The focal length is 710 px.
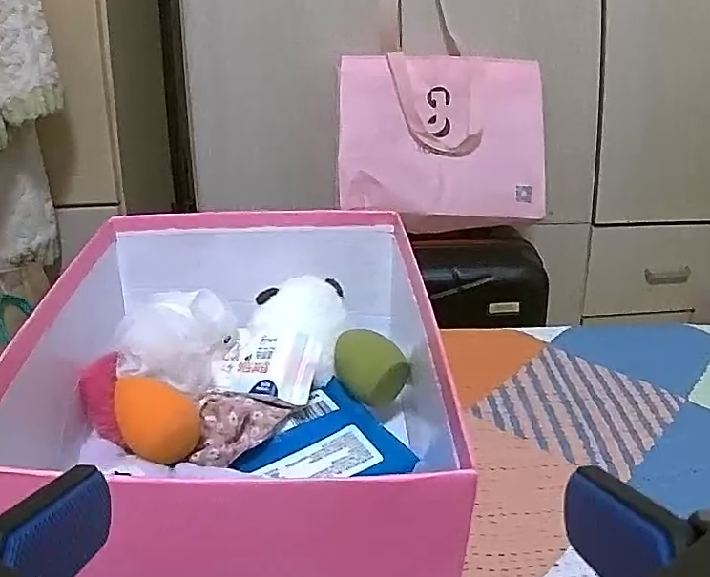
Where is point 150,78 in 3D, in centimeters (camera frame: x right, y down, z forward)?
(-40.3, -42.0, 133.5)

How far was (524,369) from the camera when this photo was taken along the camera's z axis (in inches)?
20.13

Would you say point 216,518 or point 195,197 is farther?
point 195,197

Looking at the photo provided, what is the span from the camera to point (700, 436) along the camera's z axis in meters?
0.424

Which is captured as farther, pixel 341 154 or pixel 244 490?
pixel 341 154

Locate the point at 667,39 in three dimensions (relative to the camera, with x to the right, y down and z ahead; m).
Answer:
(0.553, -0.441, 1.120)

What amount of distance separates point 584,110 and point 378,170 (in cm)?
40.2

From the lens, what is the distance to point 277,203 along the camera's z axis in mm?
1202

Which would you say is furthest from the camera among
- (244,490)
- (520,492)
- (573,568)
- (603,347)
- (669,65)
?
(669,65)

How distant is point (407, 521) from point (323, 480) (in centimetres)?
3.5

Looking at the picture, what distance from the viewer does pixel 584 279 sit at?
4.260 feet

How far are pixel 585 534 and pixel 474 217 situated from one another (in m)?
0.963

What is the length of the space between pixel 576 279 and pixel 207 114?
2.394ft

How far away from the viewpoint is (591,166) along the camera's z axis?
1.208 m

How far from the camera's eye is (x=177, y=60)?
3.744ft

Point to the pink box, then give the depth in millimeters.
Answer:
(226, 557), 242 millimeters

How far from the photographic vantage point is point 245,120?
1.146 metres

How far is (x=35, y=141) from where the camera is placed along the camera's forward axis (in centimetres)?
120.7
